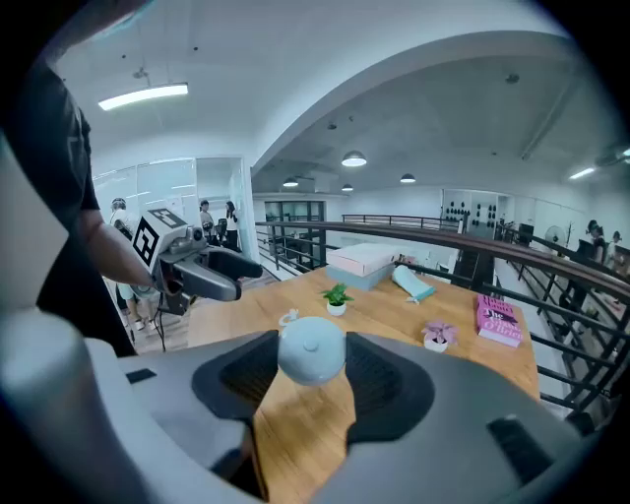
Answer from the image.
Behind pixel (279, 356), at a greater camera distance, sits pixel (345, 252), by sixty-two centimetres.
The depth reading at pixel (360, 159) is two hundred fifty-three centimetres.
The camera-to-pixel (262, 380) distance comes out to eight centimetres.
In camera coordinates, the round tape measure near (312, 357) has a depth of ten centimetres.
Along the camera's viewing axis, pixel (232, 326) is forty-two centimetres out.
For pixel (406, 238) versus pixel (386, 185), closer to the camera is pixel (406, 238).
